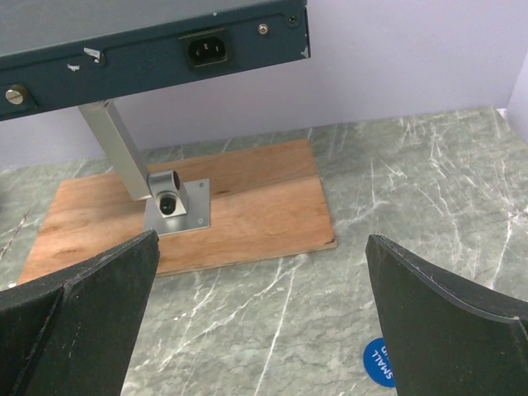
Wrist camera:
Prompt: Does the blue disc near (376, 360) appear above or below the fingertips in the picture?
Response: below

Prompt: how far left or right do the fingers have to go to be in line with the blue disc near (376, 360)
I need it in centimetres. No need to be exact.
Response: right: 11

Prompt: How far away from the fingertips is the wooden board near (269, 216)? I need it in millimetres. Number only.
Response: 362

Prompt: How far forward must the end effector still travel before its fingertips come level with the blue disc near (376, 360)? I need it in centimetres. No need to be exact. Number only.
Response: 3

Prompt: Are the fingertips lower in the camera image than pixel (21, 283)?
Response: no

